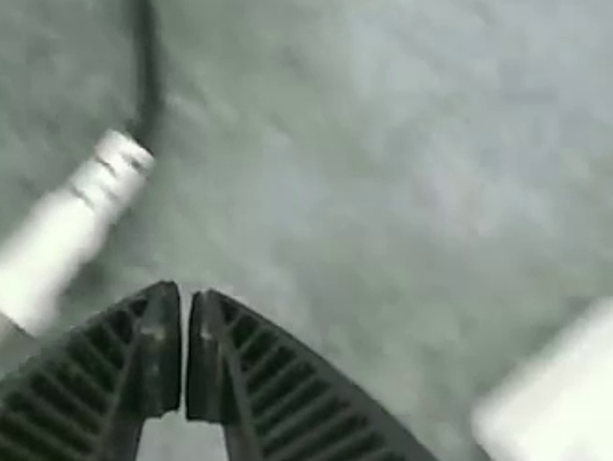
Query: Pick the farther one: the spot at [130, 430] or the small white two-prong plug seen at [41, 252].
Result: the small white two-prong plug seen at [41, 252]
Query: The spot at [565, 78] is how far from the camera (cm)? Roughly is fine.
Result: 19cm
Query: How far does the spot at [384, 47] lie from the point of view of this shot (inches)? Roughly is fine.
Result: 7in
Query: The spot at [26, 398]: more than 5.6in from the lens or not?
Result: no
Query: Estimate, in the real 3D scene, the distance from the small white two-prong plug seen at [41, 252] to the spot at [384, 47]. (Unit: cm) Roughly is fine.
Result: 8cm
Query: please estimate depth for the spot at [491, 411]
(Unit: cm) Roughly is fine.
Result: 18cm
